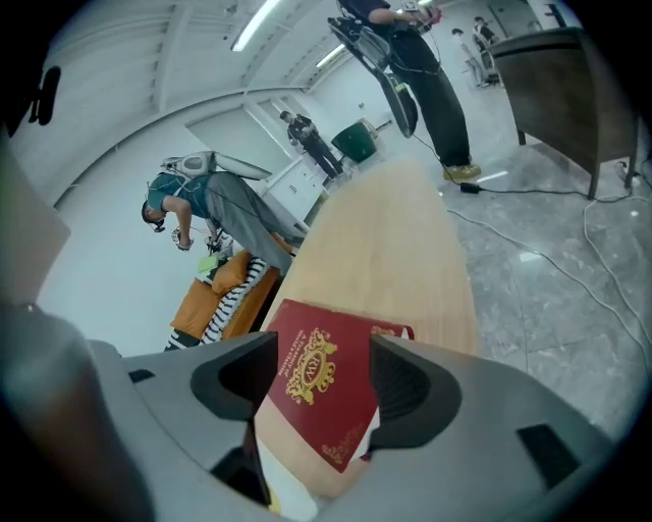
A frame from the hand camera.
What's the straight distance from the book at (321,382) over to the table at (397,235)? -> About 291mm
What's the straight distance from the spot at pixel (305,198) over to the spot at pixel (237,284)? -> About 1470mm
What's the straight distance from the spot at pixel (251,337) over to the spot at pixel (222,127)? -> About 3410mm
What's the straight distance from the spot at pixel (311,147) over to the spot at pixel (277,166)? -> About 754mm
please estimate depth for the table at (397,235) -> About 299mm
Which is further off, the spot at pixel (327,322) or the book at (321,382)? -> The spot at pixel (327,322)
